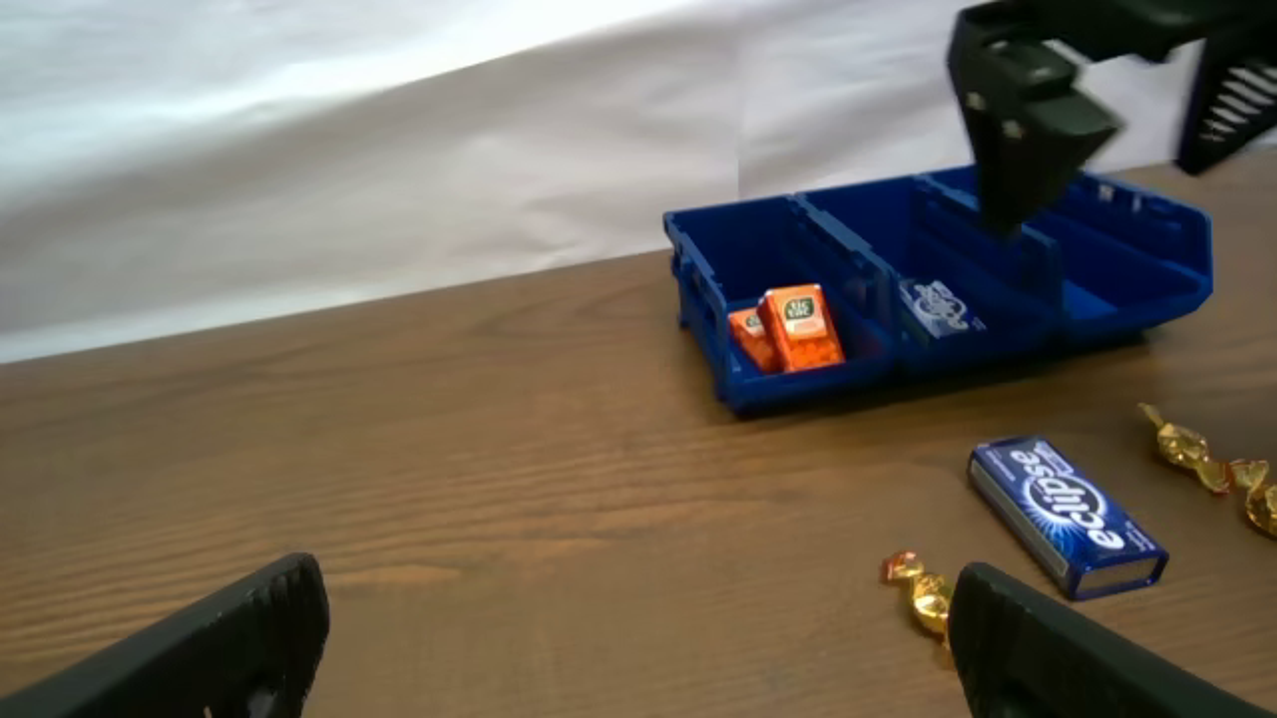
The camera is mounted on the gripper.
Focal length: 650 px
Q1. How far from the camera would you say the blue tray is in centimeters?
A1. 44.3

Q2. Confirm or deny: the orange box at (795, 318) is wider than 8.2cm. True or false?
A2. False

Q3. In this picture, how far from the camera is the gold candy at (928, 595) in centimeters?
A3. 26.6

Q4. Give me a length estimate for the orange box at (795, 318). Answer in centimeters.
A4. 5.3

